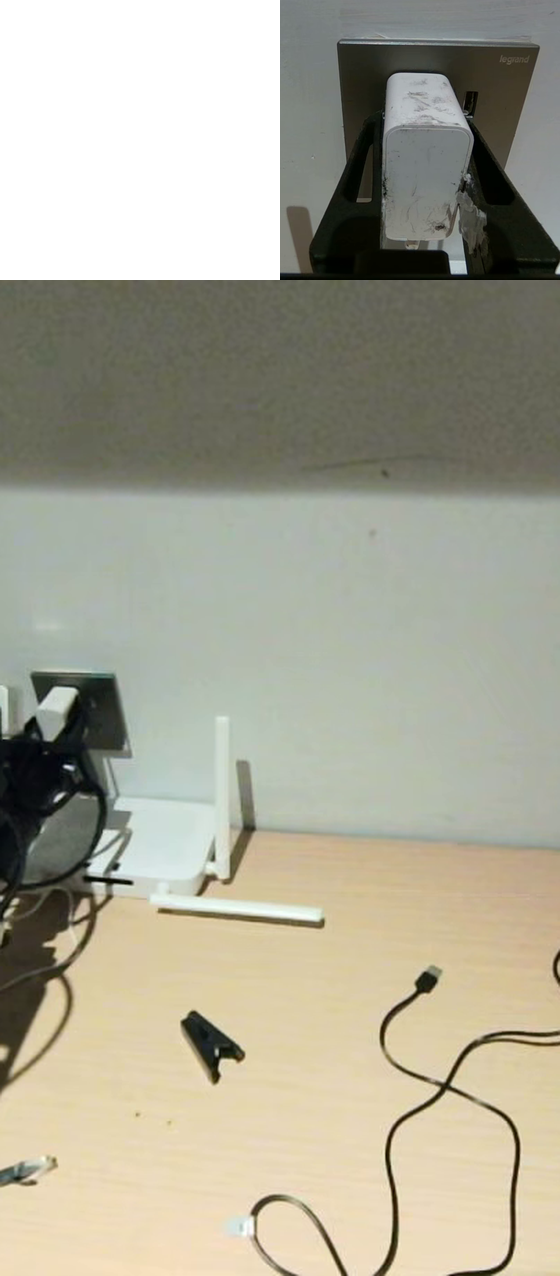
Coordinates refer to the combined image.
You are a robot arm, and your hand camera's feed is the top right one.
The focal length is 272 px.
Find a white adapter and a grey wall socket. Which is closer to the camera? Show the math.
White adapter: at (427, 163), depth ≈ 9.3 cm
Grey wall socket: at (502, 88), depth ≈ 12.8 cm
Compare the depths: 9.3 < 12.8
Closer: white adapter
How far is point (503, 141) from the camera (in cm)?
14.4
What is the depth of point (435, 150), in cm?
9.1
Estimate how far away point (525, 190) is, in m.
0.171
